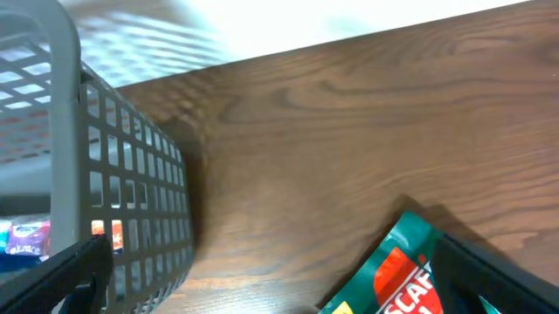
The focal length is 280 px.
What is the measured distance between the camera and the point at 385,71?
43.9cm

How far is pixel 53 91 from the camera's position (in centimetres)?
17.4

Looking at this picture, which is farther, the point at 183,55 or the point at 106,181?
the point at 183,55

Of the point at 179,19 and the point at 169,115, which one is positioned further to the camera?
the point at 169,115

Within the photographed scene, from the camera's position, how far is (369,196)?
0.404 meters

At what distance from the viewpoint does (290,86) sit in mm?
456

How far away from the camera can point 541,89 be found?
40.1 cm

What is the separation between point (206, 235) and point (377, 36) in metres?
0.411

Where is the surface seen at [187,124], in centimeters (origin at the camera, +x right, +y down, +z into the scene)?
(-14.8, -5.2, 46.7)

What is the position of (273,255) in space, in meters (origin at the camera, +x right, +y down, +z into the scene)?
(-0.004, 0.143, 0.406)

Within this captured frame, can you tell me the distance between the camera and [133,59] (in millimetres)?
435

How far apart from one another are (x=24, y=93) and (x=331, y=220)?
0.391 metres

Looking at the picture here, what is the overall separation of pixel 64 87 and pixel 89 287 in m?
0.141

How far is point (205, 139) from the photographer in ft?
1.498

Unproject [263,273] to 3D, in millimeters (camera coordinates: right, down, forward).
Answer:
(-19, 168, 402)

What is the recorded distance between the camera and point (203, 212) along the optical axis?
0.432 metres

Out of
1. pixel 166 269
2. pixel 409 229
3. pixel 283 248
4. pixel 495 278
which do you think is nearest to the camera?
pixel 495 278

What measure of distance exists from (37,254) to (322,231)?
0.374 m

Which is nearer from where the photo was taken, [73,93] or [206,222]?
[73,93]

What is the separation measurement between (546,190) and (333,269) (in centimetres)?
30.3

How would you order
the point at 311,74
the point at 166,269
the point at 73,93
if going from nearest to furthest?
the point at 73,93 < the point at 166,269 < the point at 311,74

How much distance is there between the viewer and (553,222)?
0.366 m

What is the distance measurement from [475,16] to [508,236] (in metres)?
0.332
